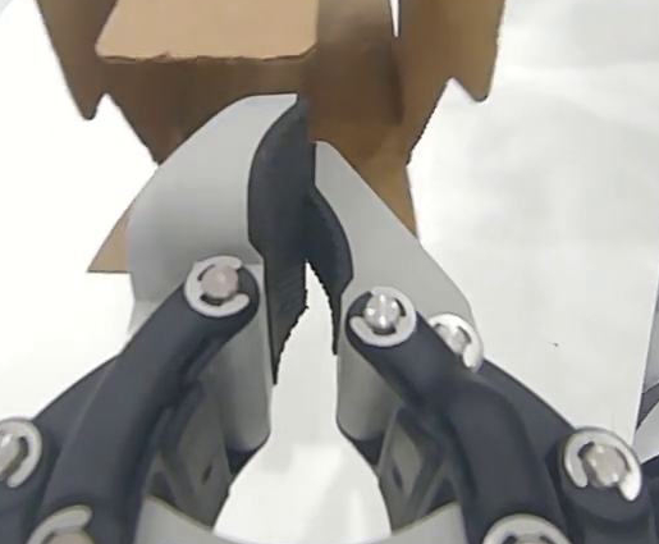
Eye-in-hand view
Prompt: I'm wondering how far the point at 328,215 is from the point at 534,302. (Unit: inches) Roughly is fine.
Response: Approximately 13 in.

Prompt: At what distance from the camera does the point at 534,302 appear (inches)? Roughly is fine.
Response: Maybe 16 in.

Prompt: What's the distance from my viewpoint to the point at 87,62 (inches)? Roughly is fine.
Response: 5 in.

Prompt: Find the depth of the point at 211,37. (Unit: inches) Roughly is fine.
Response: 4 in.

